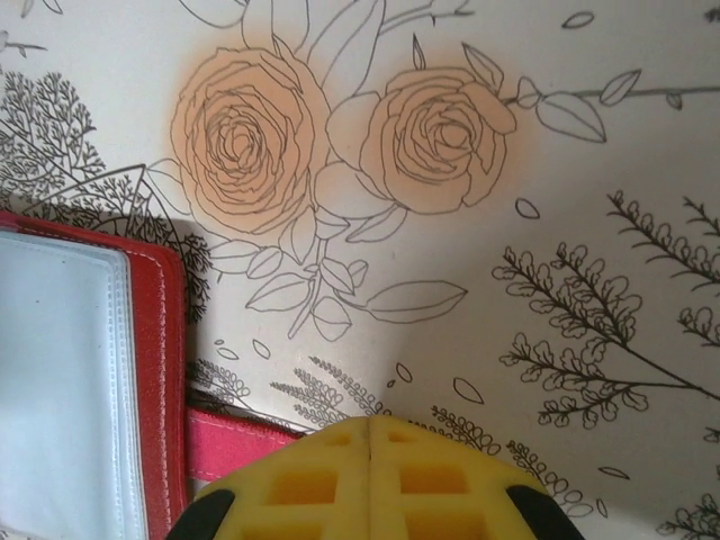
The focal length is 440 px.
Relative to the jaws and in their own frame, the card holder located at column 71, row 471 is 3 in left, 1 in down and 1 in forward.
